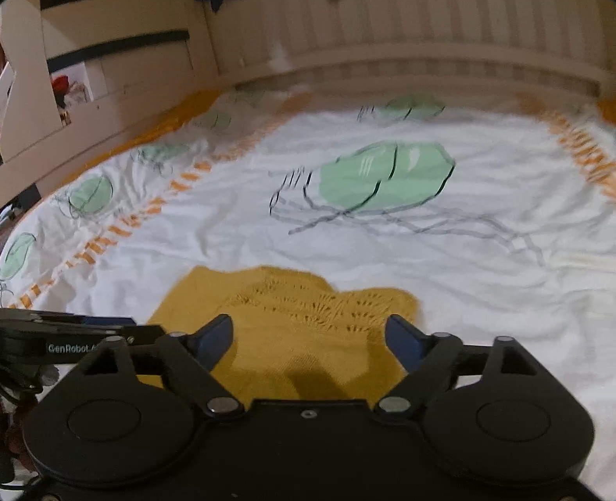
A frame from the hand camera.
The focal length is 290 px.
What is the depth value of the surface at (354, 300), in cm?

19.2

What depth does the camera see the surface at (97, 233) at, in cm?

45.3

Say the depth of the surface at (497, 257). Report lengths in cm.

22.1

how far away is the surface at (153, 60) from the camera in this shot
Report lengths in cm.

87.8

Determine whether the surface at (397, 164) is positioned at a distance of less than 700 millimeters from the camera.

yes

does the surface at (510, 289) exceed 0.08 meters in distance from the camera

yes

